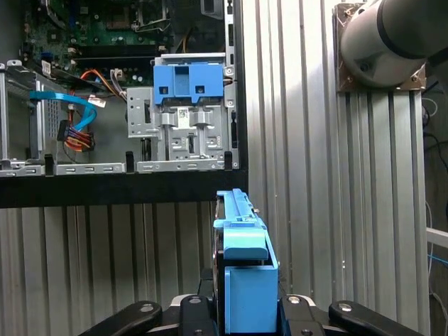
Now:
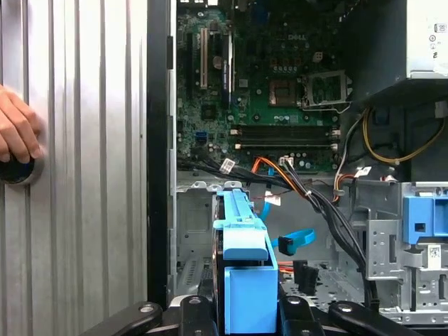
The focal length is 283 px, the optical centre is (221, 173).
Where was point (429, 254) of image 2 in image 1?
[179, 115]
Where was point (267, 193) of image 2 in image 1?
[91, 96]
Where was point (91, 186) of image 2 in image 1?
out of view
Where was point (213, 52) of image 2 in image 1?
out of view
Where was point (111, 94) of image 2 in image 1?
out of view
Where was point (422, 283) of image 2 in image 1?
[175, 140]
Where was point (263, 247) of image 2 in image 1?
on the gripper
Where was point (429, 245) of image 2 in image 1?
[178, 108]
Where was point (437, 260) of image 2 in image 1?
[186, 120]
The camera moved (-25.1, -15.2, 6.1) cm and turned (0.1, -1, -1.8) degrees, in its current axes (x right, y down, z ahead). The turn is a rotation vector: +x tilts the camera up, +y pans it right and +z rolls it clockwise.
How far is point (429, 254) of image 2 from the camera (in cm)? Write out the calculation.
Same point in image 1: (179, 115)
Lens distortion: small
Corrected for the turn = (179, 115) rotated by (-0.1, 1, 1.8) degrees = (186, 114)
Shift in x = 186 − 429 = -243 px
Pixels from centre = 186 − 221 = -35 px
Depth = (focal length × move right − pixels from centre × move ahead) / shift = (283 × (-25.1) − (-35) × 6.1) / (-243) = (-7103.3 − (-213.5)) / (-243) = -6889.8 / (-243) = 28.4 cm
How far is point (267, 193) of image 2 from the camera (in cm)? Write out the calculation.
Same point in image 1: (91, 96)
Lens distortion: small
Corrected for the turn = (91, 96) rotated by (-0.1, 1, 1.8) degrees = (99, 93)
Shift in x = 99 − 267 = -168 px
Pixels from centre = 99 − 221 = -122 px
Depth = (focal length × move right − pixels from centre × move ahead) / shift = (283 × (-25.1) − (-122) × 6.1) / (-168) = (-7103.3 − (-744.2)) / (-168) = -6359.1 / (-168) = 37.9 cm
